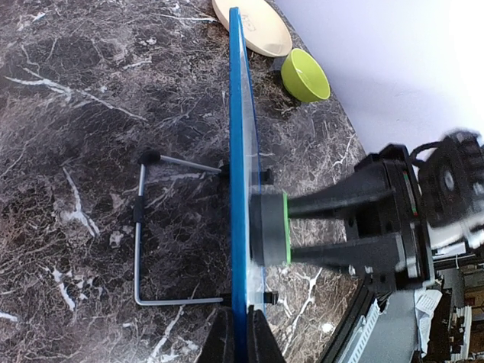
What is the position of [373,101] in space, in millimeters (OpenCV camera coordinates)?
(359, -217, 634)

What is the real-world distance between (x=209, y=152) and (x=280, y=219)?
203 millimetres

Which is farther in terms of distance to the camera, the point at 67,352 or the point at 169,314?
the point at 169,314

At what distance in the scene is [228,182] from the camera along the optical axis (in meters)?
0.323

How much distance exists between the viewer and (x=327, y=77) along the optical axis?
0.688 meters

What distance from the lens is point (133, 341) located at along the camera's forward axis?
19.9cm

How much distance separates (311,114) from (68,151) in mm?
437

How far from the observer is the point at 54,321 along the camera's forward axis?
0.160 meters

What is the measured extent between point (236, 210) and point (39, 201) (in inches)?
7.56

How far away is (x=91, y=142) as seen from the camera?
0.227m

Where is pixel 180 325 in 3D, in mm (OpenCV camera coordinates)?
(-62, 146, 233)

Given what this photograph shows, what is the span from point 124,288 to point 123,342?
0.053 meters

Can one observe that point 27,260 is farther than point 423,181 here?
Yes

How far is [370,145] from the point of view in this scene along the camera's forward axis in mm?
693

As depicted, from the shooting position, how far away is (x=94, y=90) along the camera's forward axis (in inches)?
9.44

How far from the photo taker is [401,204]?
14.5 cm

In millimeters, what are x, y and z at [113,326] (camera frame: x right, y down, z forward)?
(-116, 131, 192)

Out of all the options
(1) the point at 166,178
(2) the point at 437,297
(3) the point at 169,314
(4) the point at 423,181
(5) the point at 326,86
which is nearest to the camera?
(4) the point at 423,181

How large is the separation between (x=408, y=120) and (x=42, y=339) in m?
0.813

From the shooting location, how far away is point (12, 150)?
173 mm

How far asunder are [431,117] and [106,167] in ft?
2.350

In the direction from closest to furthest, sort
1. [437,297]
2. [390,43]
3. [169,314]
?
1. [169,314]
2. [390,43]
3. [437,297]

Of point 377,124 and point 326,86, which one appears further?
point 377,124
